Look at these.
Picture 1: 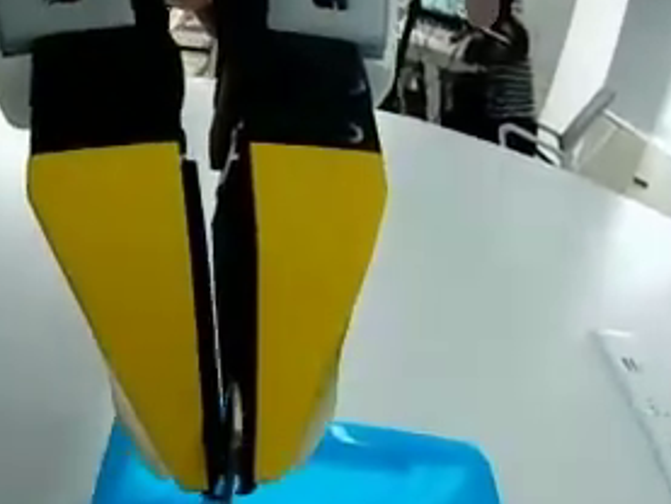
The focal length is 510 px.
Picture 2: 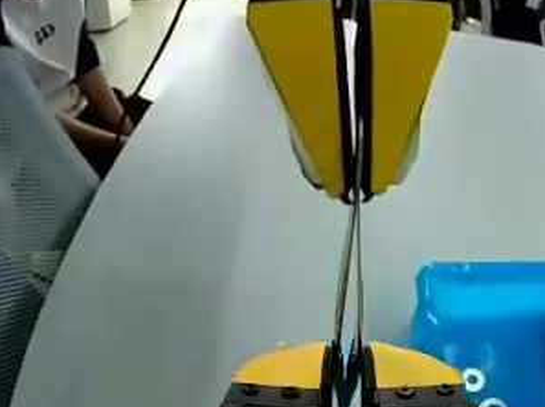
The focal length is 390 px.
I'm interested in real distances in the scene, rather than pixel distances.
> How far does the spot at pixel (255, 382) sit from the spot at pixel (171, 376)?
about 15.0 cm
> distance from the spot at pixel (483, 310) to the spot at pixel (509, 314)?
about 2.2 cm
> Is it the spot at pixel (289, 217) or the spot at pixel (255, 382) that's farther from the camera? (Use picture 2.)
the spot at pixel (289, 217)
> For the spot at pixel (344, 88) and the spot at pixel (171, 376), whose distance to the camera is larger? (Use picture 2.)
the spot at pixel (171, 376)
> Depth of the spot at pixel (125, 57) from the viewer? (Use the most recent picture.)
about 239.0 cm
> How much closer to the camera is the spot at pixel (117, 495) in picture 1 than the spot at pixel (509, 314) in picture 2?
10.3 cm
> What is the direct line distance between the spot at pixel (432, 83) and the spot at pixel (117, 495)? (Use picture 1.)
about 231.9 cm
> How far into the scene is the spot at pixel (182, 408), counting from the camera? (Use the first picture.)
about 6.1 cm
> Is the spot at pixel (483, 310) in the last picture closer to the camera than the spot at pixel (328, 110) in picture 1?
no
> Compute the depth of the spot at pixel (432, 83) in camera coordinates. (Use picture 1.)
about 221.7 cm
